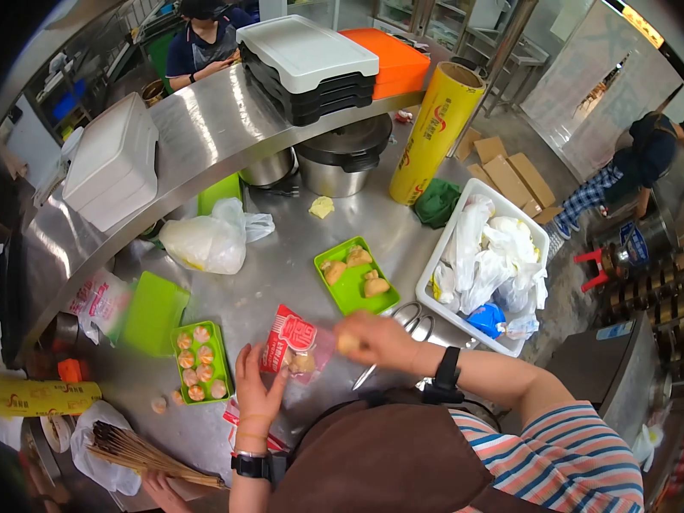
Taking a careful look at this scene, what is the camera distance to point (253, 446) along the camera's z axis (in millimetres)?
304

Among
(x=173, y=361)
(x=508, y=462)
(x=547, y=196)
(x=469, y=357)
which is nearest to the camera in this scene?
(x=508, y=462)

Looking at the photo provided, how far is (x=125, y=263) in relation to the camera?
0.600 m

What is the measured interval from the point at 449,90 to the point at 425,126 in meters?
0.097

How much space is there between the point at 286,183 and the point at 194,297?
1.173 ft

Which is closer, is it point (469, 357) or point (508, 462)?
point (508, 462)

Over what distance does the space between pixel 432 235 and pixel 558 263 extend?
71.65 inches

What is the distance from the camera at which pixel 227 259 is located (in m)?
0.483

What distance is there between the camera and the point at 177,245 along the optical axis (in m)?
0.470

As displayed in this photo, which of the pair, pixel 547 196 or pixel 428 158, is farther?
pixel 547 196

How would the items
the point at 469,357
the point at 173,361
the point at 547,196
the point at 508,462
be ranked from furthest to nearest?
the point at 547,196 → the point at 173,361 → the point at 469,357 → the point at 508,462

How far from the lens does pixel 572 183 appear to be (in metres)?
1.926

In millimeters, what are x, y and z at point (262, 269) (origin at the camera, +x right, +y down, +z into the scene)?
(-176, 27, 563)

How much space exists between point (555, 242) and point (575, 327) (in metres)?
0.730

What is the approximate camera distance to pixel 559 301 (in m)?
1.473

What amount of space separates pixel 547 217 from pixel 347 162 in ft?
5.602

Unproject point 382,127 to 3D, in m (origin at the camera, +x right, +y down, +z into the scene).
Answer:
(0.079, -0.269, 0.496)

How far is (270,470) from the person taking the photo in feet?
0.933

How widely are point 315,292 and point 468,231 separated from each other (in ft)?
1.130

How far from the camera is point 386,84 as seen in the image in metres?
0.347

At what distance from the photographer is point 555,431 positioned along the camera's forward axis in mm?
151

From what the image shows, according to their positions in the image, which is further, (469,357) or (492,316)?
(492,316)

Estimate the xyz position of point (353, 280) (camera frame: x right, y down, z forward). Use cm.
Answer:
(2.4, 5.0, 55.6)
